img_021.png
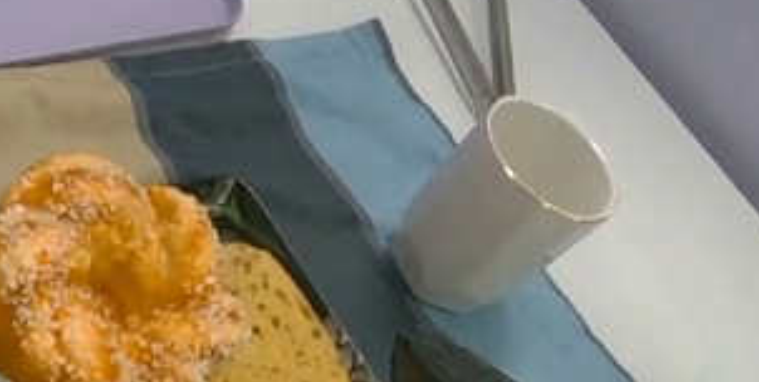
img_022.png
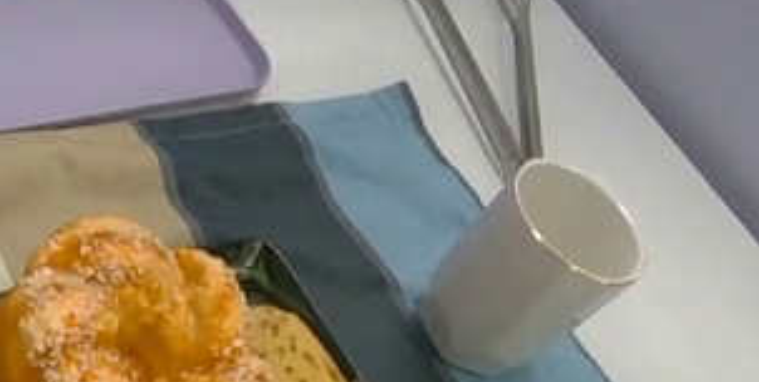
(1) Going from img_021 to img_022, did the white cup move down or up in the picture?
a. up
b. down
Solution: b. down
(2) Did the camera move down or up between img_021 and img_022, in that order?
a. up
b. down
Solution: a. up
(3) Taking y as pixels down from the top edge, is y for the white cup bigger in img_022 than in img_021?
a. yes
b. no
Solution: a. yes
